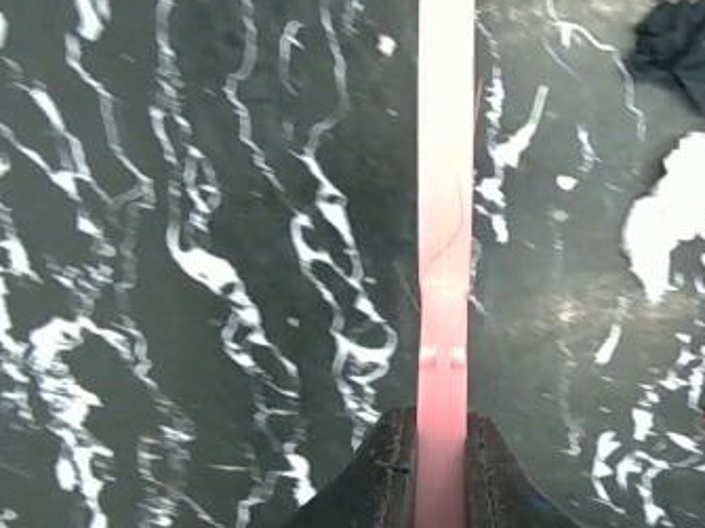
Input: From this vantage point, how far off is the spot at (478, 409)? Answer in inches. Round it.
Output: 14
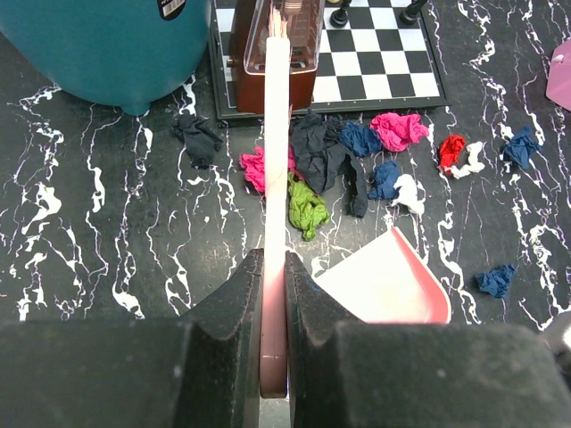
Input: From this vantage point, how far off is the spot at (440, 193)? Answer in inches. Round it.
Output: 18
